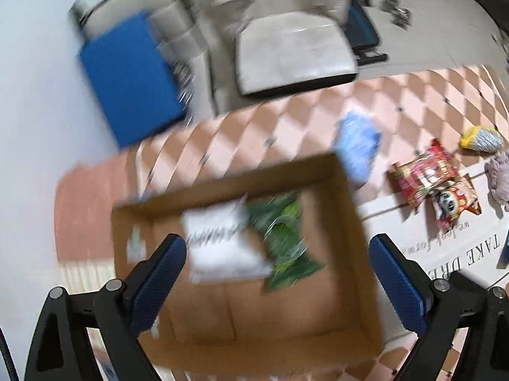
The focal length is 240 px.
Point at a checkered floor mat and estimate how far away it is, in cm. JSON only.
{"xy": [305, 119], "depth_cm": 39.7}
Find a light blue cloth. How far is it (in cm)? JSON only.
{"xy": [359, 146], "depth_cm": 34.1}
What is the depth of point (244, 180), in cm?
29.7
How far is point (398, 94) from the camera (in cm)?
38.5
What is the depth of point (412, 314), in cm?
6.2
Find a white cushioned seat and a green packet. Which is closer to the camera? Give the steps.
White cushioned seat: pixel (298, 50), depth: about 80.3 cm
Green packet: pixel (286, 234), depth: about 30.7 cm
Depths: 30.7 < 80.3
Closer to the camera: green packet
